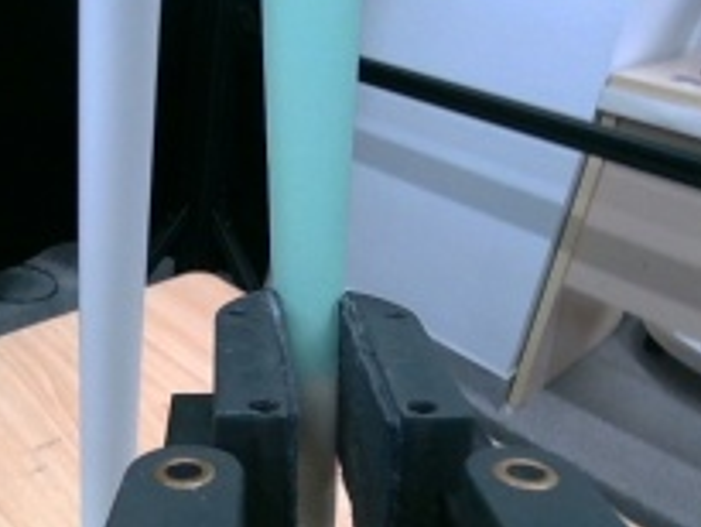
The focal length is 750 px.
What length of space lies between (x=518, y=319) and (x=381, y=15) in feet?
2.352

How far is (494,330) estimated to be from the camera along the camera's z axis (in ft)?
5.579

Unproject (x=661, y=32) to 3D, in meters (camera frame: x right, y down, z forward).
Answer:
(0.573, -0.430, 1.513)

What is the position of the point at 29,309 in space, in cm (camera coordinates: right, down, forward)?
(-80.8, 11.5, 177.3)

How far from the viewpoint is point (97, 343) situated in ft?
0.670

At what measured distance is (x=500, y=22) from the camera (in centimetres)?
149.7

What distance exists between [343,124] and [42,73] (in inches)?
68.09

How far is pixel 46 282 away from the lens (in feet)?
6.204

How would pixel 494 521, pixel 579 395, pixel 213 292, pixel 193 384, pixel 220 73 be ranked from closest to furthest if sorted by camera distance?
pixel 494 521, pixel 193 384, pixel 213 292, pixel 220 73, pixel 579 395

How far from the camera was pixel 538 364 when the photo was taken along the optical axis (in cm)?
173.5

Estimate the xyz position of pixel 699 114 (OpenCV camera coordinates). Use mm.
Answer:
(559, -240, 1316)

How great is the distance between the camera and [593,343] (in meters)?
2.016

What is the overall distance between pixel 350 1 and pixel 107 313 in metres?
0.140

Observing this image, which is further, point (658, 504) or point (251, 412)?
point (658, 504)

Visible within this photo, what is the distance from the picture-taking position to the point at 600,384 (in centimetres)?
189.1

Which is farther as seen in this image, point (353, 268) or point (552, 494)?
point (353, 268)

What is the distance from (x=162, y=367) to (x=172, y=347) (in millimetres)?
34

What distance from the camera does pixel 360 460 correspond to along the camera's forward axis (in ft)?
0.291

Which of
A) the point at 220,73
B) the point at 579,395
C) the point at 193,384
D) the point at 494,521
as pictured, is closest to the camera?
the point at 494,521

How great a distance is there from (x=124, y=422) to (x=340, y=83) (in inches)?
6.49

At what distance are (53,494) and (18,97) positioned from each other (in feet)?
4.446

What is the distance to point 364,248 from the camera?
1865mm

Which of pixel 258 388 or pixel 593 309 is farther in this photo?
pixel 593 309
